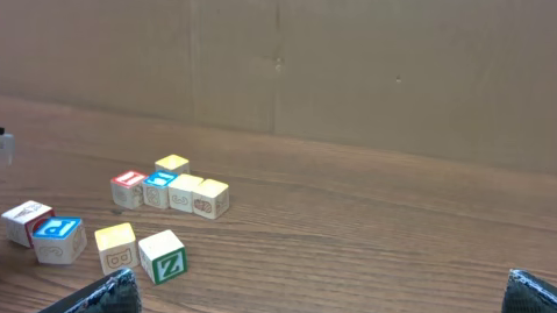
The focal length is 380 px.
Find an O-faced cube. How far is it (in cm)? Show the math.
Location: (59, 239)
Opposite edges: (59, 217), (59, 263)
Apparent size = 263 − 217 = 46 px
Actual size ≈ 4.2 cm
Distance = focal length × actual size / apparent size = 380 × 4.2 / 46 = 34.7 cm
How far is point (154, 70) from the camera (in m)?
0.643
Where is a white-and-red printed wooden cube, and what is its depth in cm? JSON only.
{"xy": [23, 218], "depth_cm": 35.0}
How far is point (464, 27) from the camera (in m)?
0.533
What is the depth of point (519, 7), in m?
0.511
